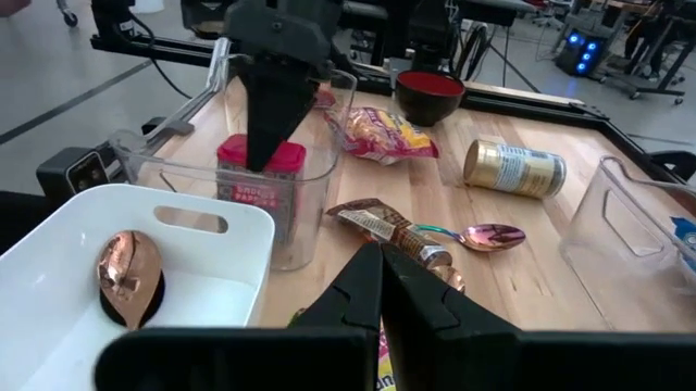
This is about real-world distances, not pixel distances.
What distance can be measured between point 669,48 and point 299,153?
551.6cm

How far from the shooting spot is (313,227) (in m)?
0.299

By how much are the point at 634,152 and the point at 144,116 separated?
2299 mm

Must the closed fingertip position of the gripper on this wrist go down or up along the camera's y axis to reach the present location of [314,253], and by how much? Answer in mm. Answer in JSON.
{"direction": "down", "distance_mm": 34}

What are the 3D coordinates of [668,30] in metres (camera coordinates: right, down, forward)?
(3.504, -1.820, 3.842)

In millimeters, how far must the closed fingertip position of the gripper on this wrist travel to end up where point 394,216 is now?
275

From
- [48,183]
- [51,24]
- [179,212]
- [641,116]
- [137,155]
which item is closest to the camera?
[137,155]

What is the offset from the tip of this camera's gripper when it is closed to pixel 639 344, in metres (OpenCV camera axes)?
(0.018, -0.004, -0.075)

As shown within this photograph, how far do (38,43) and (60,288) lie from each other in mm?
3603

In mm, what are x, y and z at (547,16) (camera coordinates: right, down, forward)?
(2911, -2631, 5103)

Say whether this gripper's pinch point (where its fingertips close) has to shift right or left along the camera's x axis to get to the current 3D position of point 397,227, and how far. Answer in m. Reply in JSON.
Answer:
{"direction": "right", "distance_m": 0.036}

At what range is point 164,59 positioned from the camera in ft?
2.257

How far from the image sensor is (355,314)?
0.062 metres

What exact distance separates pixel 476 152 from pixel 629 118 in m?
3.941

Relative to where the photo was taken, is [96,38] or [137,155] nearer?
[137,155]

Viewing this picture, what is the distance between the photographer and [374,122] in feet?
1.586

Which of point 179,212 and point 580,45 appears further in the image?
point 580,45

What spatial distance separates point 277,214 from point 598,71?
17.802 ft

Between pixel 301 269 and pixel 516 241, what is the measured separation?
0.218m

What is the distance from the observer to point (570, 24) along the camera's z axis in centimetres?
442.8

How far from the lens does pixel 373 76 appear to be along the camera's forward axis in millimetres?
706

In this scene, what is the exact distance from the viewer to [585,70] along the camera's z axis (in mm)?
4322

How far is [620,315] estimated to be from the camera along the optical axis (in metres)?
0.325

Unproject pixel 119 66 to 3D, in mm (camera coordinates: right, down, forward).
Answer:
(-1725, -984, 2641)

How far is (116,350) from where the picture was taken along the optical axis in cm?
3.4

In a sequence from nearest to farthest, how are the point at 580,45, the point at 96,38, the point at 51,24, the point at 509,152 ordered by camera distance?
1. the point at 509,152
2. the point at 96,38
3. the point at 51,24
4. the point at 580,45

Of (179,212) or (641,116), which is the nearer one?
(179,212)
